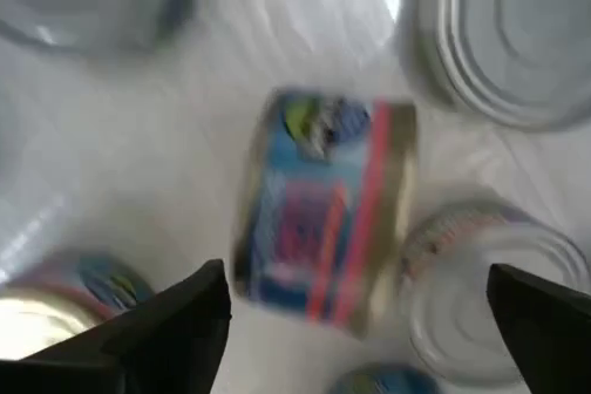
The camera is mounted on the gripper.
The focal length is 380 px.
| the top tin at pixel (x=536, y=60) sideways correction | Right 6.4 cm. |
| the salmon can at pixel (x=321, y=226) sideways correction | Left 1.3 cm. |
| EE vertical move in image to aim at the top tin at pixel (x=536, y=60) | Up. |
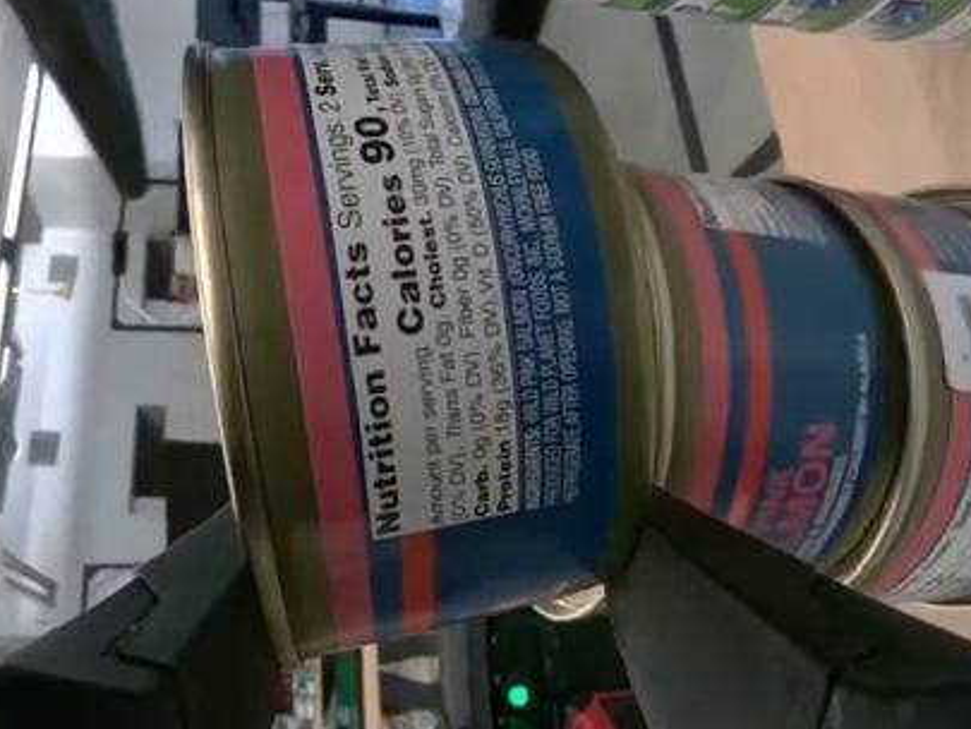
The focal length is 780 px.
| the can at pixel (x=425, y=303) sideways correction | Left 0.5 cm. |
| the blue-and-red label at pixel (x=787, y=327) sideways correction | Right 4.9 cm. |
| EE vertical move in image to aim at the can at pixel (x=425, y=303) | Up. |
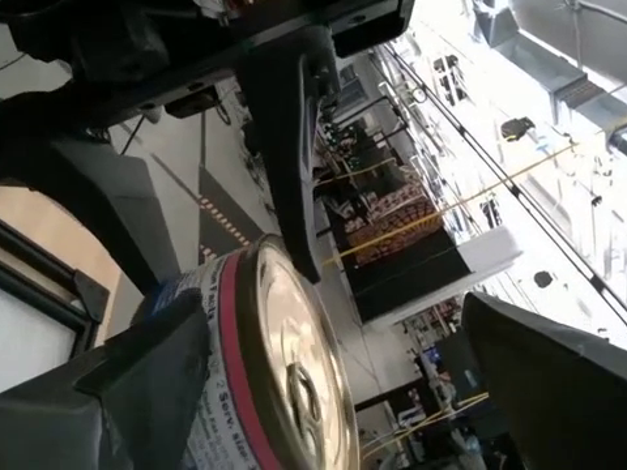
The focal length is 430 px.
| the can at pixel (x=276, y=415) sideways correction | Left 1.7 cm. |
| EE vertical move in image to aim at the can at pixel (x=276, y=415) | Down. |
